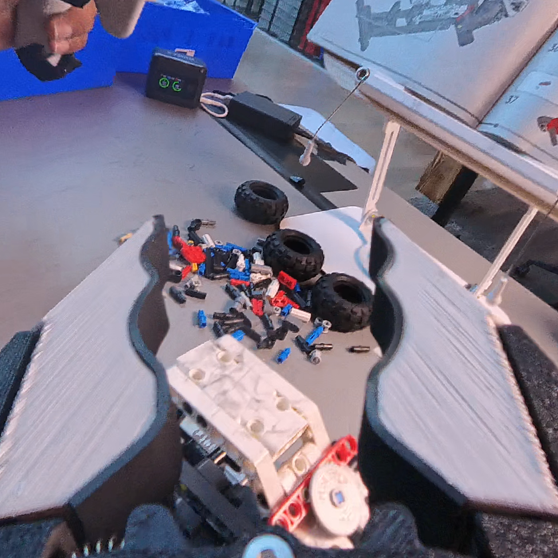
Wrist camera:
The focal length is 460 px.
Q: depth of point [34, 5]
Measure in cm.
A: roughly 29 centimeters
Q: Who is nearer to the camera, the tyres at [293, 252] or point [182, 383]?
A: point [182, 383]
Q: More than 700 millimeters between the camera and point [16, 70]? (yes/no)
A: no
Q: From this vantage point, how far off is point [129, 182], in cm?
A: roughly 44 centimeters
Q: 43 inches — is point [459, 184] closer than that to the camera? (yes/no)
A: no
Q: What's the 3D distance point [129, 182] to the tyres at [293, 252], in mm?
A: roughly 178 millimeters
